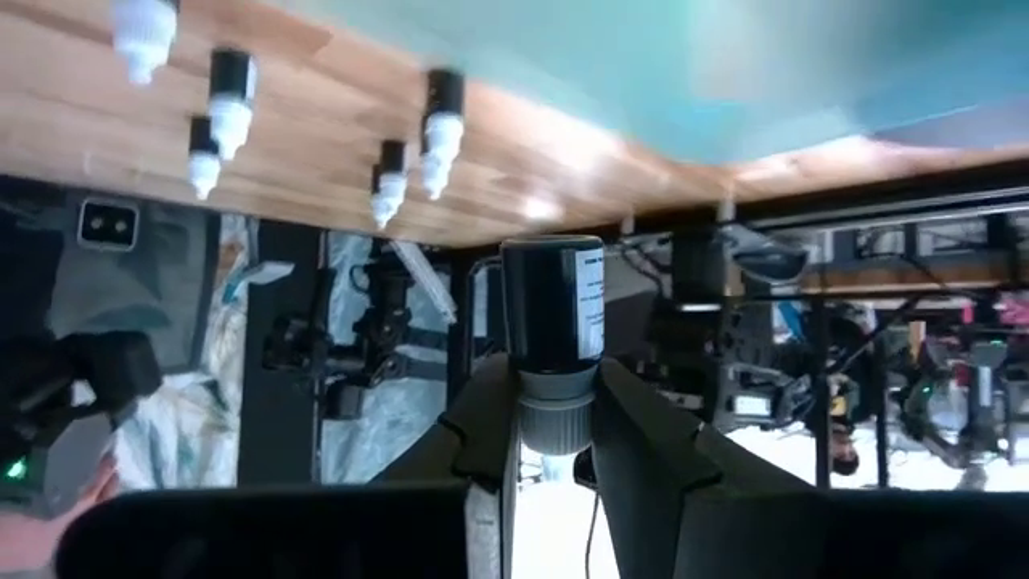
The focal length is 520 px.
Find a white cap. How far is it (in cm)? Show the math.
Pixel: (204, 163)
Opposite edges: (205, 153), (205, 198)
Size in pixels = 198 − 153 = 45 px
Physical size ≈ 2.8 cm
Depth = focal length × physical size ÷ size in pixels = 520 × 2.8 ÷ 45 = 32.4 cm
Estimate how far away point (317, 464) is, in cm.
225.1
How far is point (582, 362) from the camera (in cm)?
9.4
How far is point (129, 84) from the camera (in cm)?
27.4
